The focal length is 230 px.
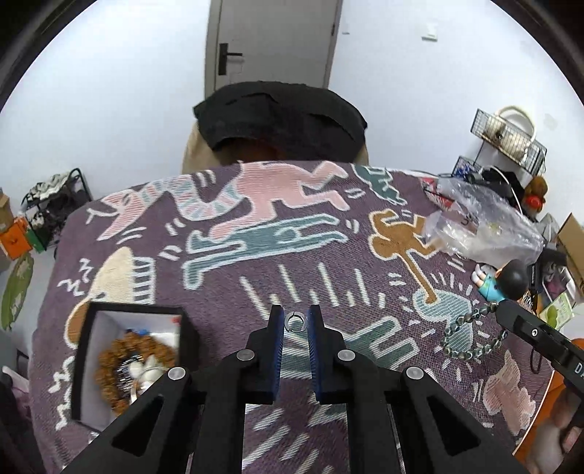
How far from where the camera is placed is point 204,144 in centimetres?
46.7

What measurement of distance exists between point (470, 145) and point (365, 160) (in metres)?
0.509

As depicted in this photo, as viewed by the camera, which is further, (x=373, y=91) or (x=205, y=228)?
(x=373, y=91)

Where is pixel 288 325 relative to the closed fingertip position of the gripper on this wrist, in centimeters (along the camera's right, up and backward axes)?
(-0.5, -3.7, -8.8)

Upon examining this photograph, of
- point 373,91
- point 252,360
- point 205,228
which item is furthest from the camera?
point 373,91

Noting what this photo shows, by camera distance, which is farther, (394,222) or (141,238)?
(394,222)

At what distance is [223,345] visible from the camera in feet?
0.637

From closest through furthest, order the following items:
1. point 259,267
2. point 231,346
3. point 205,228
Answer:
point 231,346
point 259,267
point 205,228

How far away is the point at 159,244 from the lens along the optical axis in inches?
10.56

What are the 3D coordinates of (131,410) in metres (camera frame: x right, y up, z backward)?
(-0.050, -0.048, -0.042)

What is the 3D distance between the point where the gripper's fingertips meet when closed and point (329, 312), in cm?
11.3

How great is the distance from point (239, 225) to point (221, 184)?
0.095 meters

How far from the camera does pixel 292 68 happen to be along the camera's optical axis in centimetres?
115.5

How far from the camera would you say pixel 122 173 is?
1.205 m

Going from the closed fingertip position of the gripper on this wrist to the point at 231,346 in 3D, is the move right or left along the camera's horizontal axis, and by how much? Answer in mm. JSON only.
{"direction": "left", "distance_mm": 59}

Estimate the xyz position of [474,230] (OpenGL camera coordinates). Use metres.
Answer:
(0.328, 0.041, -0.310)

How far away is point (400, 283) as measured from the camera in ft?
0.891

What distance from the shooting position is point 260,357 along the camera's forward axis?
0.257 ft

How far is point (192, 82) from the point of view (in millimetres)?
1003

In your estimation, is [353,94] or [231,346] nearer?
[231,346]

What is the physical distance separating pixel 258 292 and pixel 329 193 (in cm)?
23.7

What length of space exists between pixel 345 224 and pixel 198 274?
0.222 meters

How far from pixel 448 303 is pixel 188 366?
317mm

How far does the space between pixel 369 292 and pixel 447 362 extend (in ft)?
0.446

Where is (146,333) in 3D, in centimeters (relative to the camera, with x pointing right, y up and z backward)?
(-13.9, -7.5, -16.9)

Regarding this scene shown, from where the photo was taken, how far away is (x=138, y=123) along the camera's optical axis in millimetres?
1026

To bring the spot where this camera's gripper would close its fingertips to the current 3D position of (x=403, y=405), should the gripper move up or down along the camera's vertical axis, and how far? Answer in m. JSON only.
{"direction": "down", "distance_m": 0.016}
